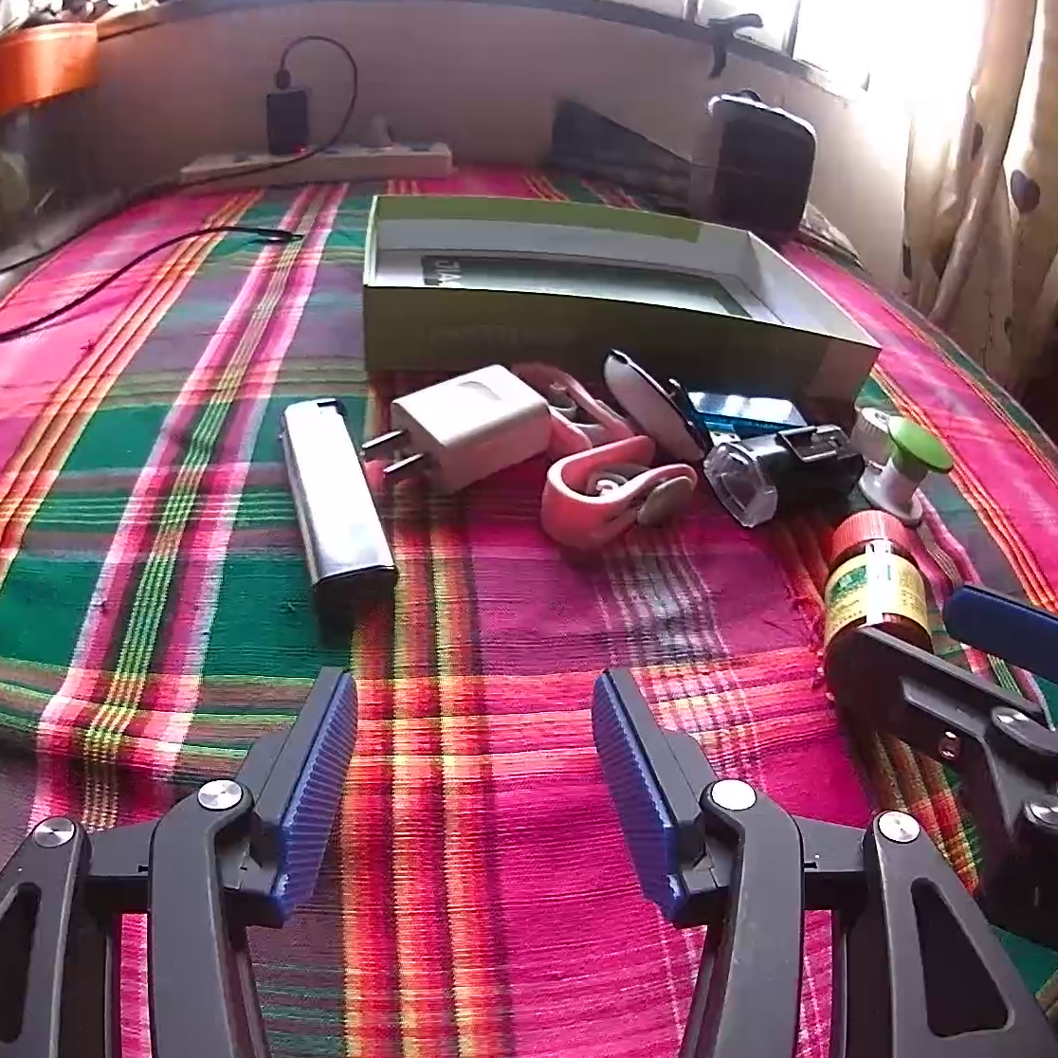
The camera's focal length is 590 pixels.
1. Which side of the pink clip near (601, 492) needs a block so the white power strip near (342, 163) can't slide sideways into it, right or left, from the camera's view? Return JSON.
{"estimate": "left"}
2. Always grabbing the leftmost remaining item in view, which of the white power strip or the pink clip gets picked second? Return JSON.
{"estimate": "the pink clip"}
3. If a fog effect that thickens with distance were added to this image, which of the white power strip or the pink clip would stay more clearly visible? Return JSON.
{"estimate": "the pink clip"}
4. Suppose someone stood far beyond both objects, looking straight back toward the camera. Which would be nearer to them, the pink clip or the white power strip? Return JSON.
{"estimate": "the white power strip"}
